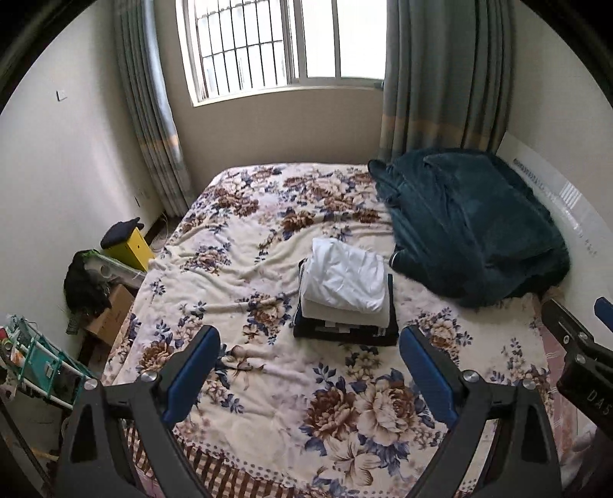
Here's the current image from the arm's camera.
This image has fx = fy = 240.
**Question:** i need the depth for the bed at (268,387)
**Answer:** About 558 mm

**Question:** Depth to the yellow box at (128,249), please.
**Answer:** About 1251 mm

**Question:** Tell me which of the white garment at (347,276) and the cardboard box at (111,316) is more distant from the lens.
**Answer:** The cardboard box

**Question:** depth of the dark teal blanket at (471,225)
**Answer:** About 721 mm

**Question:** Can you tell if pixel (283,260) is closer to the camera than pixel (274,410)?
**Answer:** No

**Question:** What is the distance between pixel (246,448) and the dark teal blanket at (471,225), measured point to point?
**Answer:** About 1023 mm

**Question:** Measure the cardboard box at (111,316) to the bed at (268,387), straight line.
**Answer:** About 1207 mm

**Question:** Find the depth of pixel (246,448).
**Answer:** About 436 mm

